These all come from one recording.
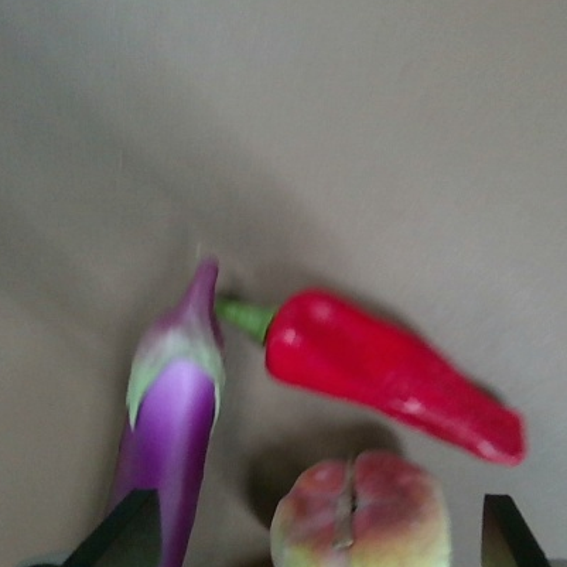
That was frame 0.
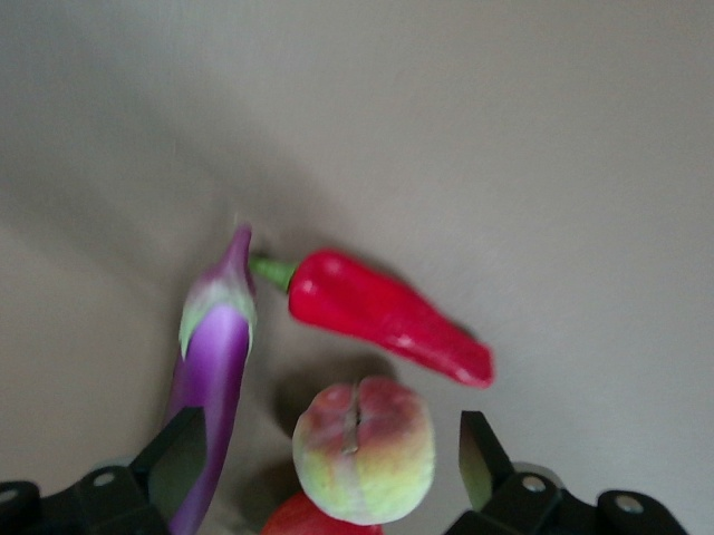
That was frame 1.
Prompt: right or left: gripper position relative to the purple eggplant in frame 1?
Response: right

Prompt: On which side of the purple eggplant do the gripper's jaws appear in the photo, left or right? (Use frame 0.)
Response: right

